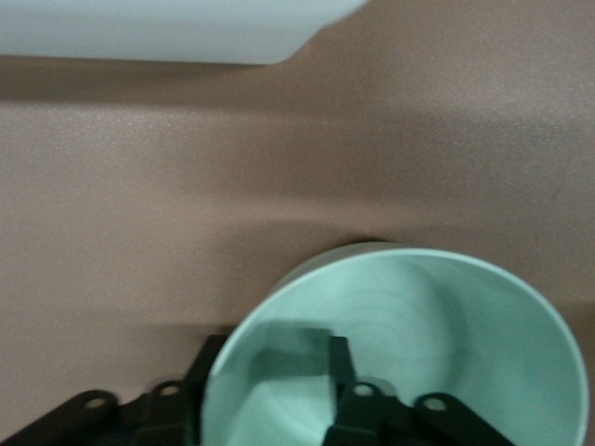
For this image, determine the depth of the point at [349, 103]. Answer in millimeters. Estimated at 139 millimeters.
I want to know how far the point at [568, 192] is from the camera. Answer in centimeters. Its depth is about 15.1 centimeters.
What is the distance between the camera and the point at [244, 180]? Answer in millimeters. Its depth is about 144 millimeters.
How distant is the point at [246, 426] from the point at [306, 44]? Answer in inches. Just about 5.4 inches.
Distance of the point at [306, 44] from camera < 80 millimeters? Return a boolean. False
